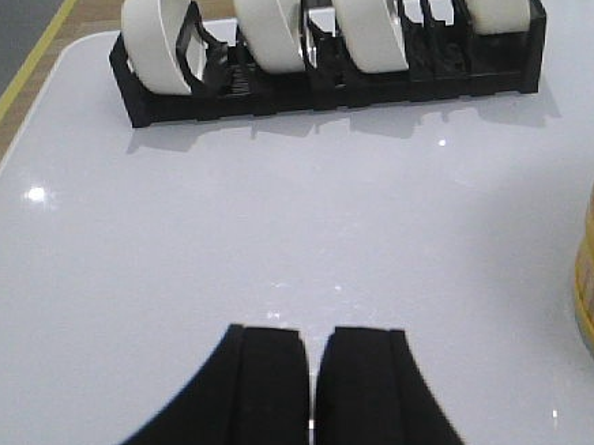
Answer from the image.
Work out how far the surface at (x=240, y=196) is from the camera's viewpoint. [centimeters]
58.1 centimeters
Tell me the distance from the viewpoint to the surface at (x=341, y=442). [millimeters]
87 millimeters
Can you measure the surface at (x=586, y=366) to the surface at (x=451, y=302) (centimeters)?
9.5 centimeters
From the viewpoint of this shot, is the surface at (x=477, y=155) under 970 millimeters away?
Yes
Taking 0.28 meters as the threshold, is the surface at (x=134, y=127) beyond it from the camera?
Yes
